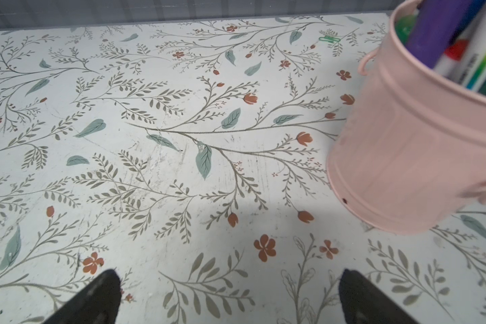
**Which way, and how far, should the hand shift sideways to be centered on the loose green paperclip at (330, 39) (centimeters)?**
Looks like 13 cm right.

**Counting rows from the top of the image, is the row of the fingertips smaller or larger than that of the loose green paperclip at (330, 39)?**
The row number is larger for the fingertips.

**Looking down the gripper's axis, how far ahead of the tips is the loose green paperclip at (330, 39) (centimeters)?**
29 cm from the fingertips.

